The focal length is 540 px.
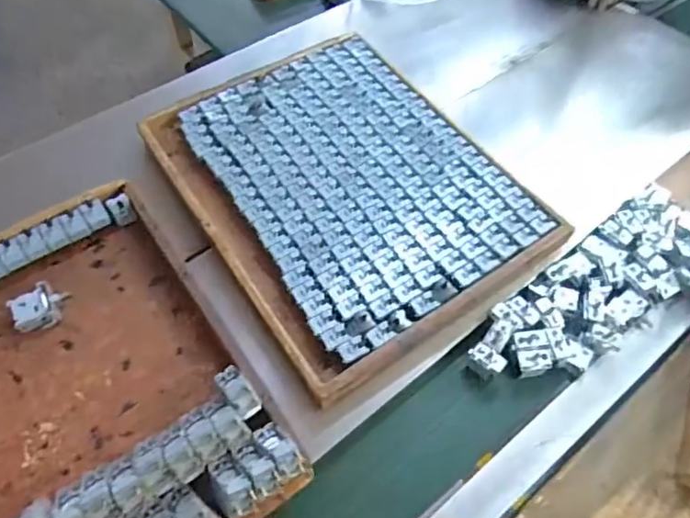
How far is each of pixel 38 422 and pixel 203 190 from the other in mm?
353

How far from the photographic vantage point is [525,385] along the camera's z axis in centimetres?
68.3

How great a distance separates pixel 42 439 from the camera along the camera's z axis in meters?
0.516

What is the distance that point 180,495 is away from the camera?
472 millimetres

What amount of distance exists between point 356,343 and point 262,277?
15.1cm

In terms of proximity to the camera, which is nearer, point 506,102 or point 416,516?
point 416,516

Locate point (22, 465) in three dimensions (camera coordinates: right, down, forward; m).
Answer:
(-0.301, 0.192, 0.505)

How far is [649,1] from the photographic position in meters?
1.052

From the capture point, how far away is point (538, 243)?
2.271ft

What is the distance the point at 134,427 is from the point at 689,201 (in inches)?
32.28

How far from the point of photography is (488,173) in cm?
74.9

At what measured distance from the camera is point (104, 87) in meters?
1.896

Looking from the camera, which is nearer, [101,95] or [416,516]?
[416,516]

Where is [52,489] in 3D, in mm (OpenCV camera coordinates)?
(-261, 205, 483)

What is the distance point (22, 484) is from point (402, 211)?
0.508 meters

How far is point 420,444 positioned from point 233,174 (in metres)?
0.427

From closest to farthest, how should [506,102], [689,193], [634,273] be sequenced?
[634,273] → [689,193] → [506,102]

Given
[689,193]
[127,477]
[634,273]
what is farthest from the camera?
[689,193]

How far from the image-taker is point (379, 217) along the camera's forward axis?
707 millimetres

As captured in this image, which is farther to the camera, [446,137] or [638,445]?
[446,137]

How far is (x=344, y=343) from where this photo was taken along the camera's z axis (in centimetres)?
61.5

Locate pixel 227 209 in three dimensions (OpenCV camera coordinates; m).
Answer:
(-0.163, -0.068, 0.744)

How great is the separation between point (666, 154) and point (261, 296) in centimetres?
70.7
